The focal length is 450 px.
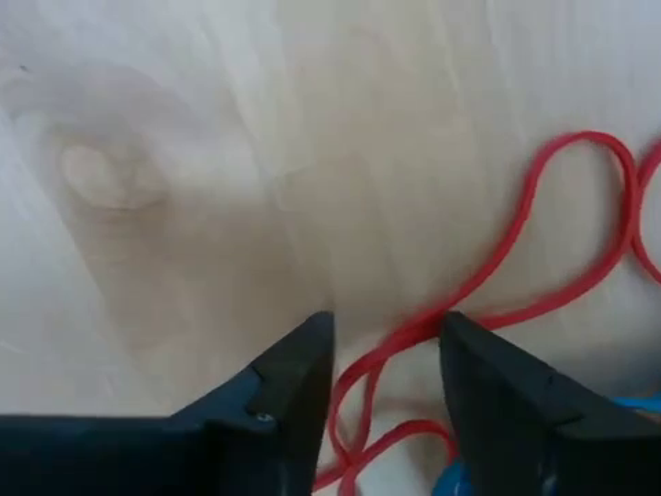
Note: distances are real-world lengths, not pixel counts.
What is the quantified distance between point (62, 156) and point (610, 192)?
12.3 centimetres

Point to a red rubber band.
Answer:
(546, 234)

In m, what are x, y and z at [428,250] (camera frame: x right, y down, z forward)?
(0.023, 0.000, 0.104)

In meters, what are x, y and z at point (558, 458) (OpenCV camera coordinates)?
(0.029, 0.027, 0.056)

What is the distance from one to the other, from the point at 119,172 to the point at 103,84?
0.058 ft

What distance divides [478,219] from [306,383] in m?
0.056

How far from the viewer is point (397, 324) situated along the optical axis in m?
0.109

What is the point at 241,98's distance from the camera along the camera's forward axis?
0.093 meters

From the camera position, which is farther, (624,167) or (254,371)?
(624,167)

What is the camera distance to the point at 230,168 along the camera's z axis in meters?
0.097

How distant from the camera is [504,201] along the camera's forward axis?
0.102 meters

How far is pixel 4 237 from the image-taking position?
99 millimetres

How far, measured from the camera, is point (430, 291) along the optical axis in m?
0.107

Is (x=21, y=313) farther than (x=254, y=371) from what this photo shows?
Yes

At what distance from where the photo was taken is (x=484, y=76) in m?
0.094

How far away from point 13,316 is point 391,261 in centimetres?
8.9

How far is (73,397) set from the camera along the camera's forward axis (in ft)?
0.362

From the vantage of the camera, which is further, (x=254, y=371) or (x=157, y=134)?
(x=157, y=134)
